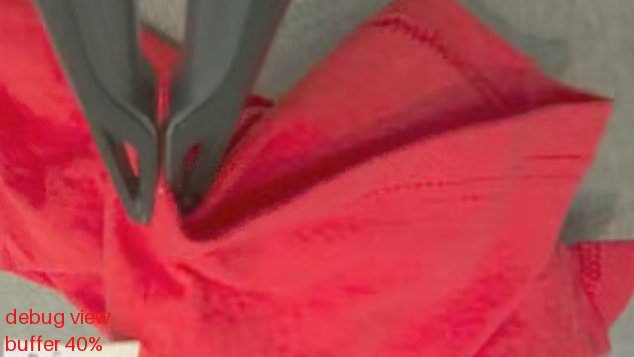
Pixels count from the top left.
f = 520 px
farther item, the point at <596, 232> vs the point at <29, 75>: the point at <596, 232>
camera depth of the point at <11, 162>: 6.8 inches
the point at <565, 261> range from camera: 6.8 inches
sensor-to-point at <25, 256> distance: 7.2 inches
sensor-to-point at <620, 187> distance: 7.5 inches
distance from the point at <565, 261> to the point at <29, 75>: 7.2 inches
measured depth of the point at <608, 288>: 7.2 inches
